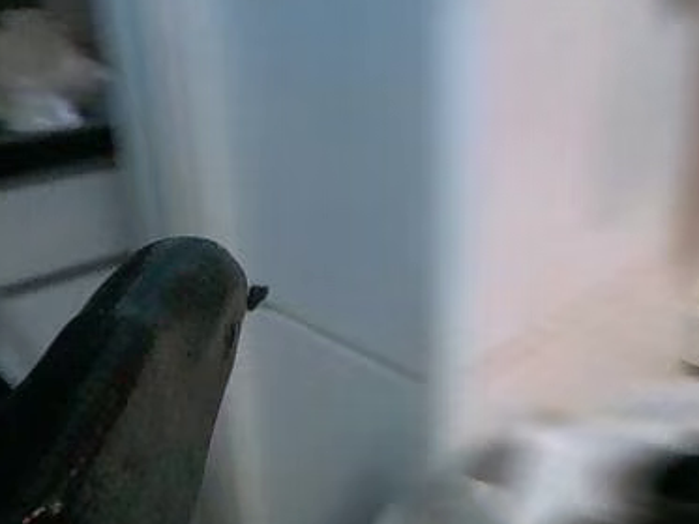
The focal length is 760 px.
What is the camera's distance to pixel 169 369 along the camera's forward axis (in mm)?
77

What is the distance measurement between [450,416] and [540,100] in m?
0.131

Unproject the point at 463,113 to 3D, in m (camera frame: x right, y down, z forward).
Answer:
(0.039, -0.052, 0.262)

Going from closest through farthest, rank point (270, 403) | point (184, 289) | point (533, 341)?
point (184, 289), point (533, 341), point (270, 403)

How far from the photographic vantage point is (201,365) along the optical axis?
0.286 ft

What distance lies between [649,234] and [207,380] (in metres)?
0.331

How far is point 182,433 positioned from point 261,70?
10.38 inches

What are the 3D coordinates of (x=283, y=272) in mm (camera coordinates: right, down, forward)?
(-30, 4, 356)

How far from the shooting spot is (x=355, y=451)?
14.09 inches

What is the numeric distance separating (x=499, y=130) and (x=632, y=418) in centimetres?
11.2

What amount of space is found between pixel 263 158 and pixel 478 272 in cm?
11.3

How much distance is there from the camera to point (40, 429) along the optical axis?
6.4cm

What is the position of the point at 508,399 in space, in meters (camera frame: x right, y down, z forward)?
(0.069, 0.060, 0.330)

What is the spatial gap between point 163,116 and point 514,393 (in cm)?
20.5

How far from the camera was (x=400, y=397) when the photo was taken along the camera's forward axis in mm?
324

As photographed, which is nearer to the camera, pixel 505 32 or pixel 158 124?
pixel 505 32

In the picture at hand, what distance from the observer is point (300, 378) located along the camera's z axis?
372mm

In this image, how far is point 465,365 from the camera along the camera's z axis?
302mm

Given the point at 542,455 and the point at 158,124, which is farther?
the point at 158,124

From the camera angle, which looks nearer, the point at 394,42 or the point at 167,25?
the point at 394,42

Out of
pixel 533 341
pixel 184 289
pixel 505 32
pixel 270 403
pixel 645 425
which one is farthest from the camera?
pixel 270 403

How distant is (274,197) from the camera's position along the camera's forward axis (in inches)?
13.58

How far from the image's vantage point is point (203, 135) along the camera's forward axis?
0.355 metres
